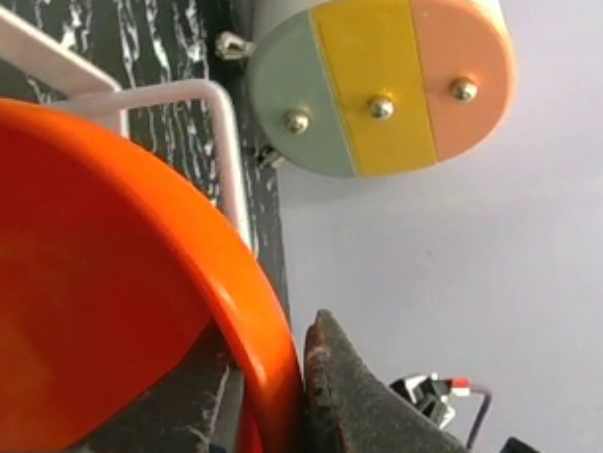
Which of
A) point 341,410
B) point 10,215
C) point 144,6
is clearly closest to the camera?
point 341,410

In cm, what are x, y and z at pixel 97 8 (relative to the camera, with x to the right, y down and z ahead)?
(-12.1, -13.0, 45.7)

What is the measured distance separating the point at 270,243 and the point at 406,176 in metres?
0.19

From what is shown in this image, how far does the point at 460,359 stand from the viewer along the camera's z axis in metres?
0.84

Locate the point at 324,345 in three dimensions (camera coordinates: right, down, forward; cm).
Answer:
(0.3, 1.8, 11.9)

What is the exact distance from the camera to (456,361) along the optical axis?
2.771 ft

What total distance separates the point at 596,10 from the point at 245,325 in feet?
2.86

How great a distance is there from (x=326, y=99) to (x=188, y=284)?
558mm

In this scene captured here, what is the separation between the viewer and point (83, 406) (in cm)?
17.0

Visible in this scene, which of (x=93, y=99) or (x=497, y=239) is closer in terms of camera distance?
(x=93, y=99)

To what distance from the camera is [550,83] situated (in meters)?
0.87

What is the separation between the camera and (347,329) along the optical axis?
2.868ft

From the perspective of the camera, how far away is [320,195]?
0.90 m

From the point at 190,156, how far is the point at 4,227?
1.416ft

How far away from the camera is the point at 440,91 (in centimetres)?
68.4

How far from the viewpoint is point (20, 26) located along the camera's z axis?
0.16m

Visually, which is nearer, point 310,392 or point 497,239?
point 310,392
